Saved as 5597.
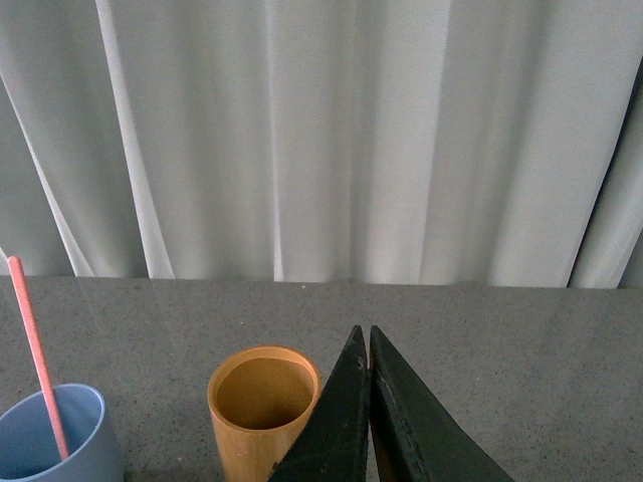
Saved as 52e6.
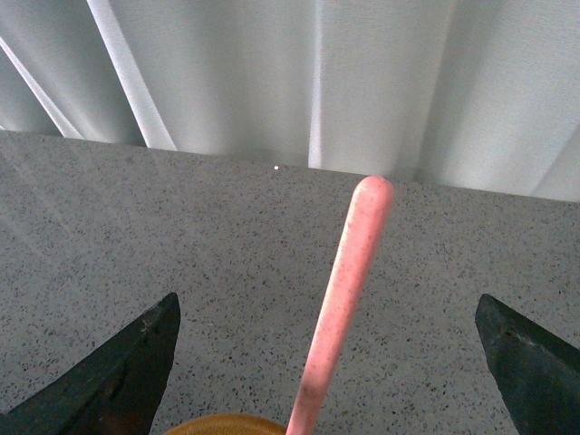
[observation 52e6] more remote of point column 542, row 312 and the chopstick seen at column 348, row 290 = Point column 542, row 312
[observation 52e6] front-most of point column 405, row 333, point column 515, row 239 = Point column 405, row 333
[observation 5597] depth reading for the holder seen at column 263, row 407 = 13 inches
